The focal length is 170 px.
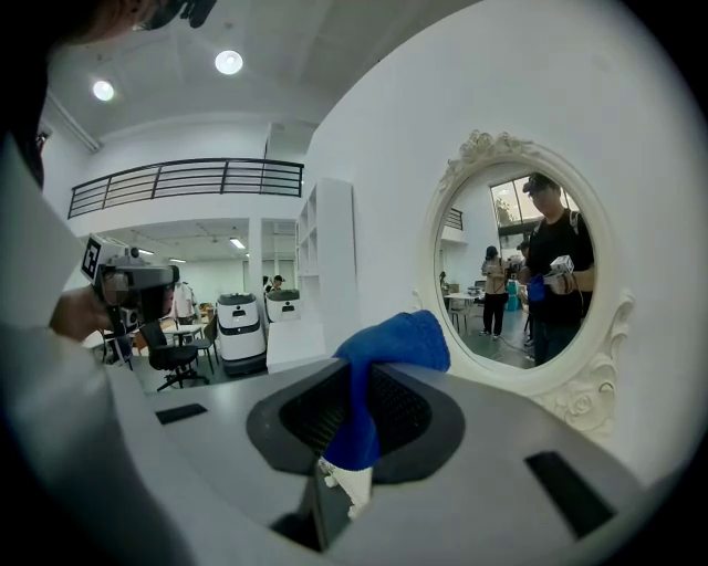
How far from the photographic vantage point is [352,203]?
1.11m

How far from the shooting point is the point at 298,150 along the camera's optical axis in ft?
11.93

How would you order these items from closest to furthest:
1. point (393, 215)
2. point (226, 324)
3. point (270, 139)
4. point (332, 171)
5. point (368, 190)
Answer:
point (393, 215) < point (368, 190) < point (332, 171) < point (226, 324) < point (270, 139)

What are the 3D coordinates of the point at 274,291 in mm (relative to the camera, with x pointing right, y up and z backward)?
(-1181, -174, -2260)

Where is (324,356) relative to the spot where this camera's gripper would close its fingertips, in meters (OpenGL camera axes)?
(-0.200, -0.443, -0.898)

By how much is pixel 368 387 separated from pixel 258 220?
3303mm

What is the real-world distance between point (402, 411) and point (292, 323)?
1.88 m

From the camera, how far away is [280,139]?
11.368 ft

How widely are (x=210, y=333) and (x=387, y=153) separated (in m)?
2.72

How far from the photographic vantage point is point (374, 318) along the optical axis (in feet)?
3.11

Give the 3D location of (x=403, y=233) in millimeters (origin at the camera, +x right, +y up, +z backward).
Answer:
(198, 195, -689)

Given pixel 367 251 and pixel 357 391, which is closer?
pixel 357 391

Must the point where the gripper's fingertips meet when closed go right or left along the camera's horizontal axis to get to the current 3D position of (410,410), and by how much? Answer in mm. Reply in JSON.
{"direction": "right", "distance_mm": 34}

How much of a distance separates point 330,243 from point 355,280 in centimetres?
29.5

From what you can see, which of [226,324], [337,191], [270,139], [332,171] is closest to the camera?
[337,191]

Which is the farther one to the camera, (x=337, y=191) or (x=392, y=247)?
(x=337, y=191)

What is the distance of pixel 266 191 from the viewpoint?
9.618 ft

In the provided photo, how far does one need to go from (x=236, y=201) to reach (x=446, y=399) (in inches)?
140.98

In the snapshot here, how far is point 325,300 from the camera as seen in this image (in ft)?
3.35

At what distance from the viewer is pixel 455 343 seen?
1.563ft

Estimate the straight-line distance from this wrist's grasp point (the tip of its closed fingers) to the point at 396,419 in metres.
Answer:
0.05

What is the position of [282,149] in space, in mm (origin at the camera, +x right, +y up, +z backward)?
(-1937, 3379, -3504)

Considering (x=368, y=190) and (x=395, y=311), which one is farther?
(x=368, y=190)

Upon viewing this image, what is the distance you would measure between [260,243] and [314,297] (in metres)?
1.81

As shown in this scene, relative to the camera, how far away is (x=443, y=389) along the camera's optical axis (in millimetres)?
68

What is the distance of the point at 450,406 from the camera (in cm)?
5.6

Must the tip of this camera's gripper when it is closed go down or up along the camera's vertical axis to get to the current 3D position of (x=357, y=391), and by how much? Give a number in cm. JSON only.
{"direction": "down", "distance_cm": 2.5}
